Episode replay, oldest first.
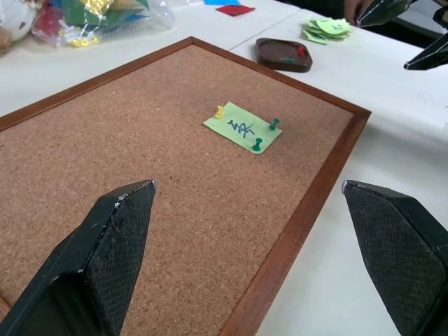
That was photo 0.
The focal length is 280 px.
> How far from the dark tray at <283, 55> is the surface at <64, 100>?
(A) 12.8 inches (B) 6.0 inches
A
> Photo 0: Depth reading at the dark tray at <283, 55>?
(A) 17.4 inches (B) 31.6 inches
A
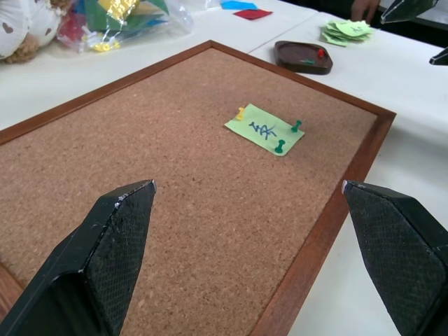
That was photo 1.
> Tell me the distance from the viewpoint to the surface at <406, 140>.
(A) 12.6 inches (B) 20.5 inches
A
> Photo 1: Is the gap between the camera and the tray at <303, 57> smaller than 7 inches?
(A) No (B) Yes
A
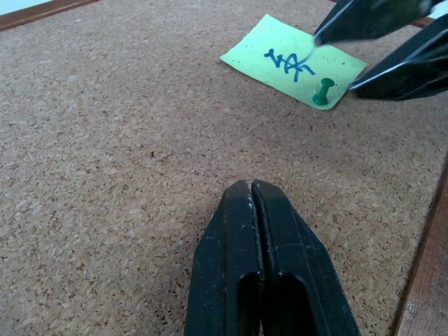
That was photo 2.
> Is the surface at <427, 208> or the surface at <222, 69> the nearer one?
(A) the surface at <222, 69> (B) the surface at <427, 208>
B
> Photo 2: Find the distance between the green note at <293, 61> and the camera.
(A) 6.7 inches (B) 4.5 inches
A
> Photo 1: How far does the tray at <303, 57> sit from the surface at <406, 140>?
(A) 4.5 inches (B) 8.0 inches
B
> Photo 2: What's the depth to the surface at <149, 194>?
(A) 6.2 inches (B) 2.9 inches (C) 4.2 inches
C
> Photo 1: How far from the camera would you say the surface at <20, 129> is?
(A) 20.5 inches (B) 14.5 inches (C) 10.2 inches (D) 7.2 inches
C
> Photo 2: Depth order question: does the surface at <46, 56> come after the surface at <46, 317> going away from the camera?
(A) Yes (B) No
A
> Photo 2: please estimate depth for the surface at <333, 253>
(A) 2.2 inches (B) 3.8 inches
B
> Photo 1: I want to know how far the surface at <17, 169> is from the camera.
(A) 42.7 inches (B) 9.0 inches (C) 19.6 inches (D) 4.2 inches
B
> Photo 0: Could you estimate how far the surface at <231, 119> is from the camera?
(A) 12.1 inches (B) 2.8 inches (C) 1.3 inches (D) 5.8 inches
A
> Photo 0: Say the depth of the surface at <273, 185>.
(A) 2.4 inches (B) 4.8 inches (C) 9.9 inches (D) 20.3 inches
C
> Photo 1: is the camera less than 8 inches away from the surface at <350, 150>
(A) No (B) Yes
A
